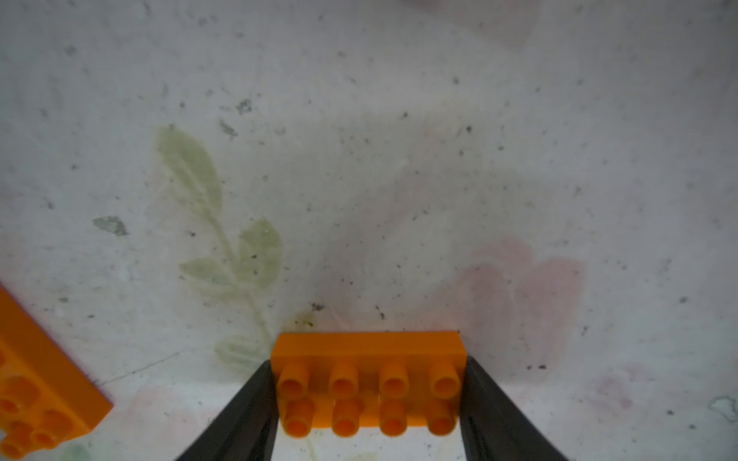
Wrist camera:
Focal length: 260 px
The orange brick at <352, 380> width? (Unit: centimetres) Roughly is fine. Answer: approximately 3 cm
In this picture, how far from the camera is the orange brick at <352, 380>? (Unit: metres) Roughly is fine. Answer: approximately 0.08 m
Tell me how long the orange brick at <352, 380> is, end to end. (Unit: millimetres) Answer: approximately 59 mm
